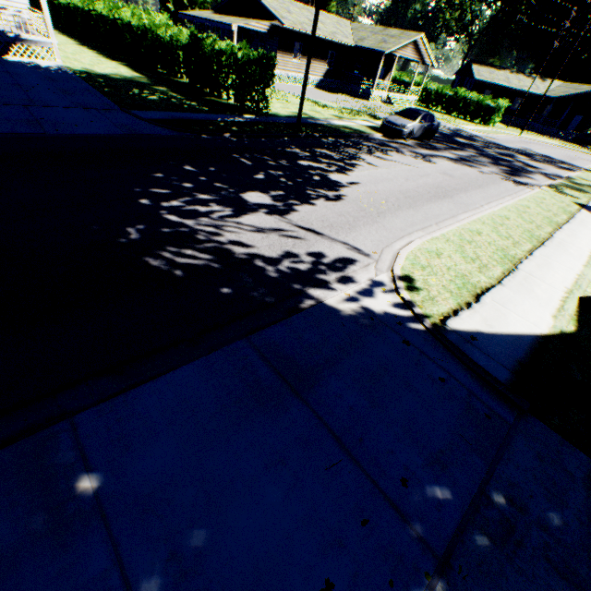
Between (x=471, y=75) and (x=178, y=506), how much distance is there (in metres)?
65.5

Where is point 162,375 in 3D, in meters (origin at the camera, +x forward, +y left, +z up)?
(3.56, 1.61, -0.96)

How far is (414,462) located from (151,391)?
3.08 metres

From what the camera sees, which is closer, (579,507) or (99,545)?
(99,545)

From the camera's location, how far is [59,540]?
7.55 ft

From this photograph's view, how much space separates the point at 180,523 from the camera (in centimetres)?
253

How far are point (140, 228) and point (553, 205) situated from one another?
1634 centimetres

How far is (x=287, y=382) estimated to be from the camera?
378 cm

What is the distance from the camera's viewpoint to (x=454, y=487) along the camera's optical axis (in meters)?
3.24

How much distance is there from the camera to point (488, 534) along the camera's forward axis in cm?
296

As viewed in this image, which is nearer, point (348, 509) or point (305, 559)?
point (305, 559)

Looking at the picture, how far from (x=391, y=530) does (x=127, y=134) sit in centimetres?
1227

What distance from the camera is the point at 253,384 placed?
12.1ft

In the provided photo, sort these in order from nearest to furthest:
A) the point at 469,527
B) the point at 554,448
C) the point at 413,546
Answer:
the point at 413,546 < the point at 469,527 < the point at 554,448

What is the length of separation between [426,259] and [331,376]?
4405 mm

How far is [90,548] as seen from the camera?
7.55 ft

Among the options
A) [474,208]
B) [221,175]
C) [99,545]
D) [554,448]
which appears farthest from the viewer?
[474,208]

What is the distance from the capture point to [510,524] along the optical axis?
120 inches

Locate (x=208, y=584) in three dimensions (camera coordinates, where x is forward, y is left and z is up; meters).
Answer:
(2.29, 0.68, -2.25)

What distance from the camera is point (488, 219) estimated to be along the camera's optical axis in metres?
9.96

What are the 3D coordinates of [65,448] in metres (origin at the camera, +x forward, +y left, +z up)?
(2.79, 2.18, -1.45)

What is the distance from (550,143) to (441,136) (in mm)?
22649

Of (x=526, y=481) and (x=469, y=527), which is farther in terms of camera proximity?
(x=526, y=481)
